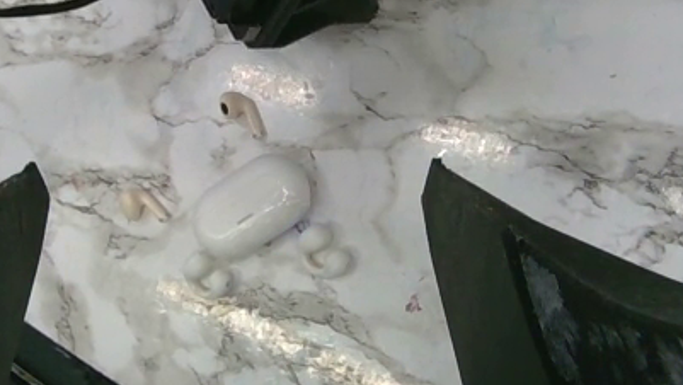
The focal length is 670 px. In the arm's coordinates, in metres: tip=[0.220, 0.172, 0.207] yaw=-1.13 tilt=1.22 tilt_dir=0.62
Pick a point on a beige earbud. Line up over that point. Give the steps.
Beige earbud: pixel (239, 108)
Going straight down, the gripper lands at: (435, 245)
Error right in the image ≈ -0.099 m
Error up in the image ≈ 0.080 m
Image right, in the arm's axes = (cos(yaw), sin(yaw)) = (cos(-1.13), sin(-1.13)) = (0.427, -0.904)
Image up, in the arm's axes = (-sin(yaw), cos(yaw)) = (0.904, 0.427)
Move = error right × image right + error up × image up = -0.099 × (0.427, -0.904) + 0.080 × (0.904, 0.427) = (0.030, 0.124) m
Target = tip + move = (0.220, 0.172) + (0.030, 0.124) = (0.250, 0.296) m
Distance to move = √(0.030² + 0.124²) = 0.128 m
Already lined up (within 0.02 m)? 0.128 ≥ 0.02, so no
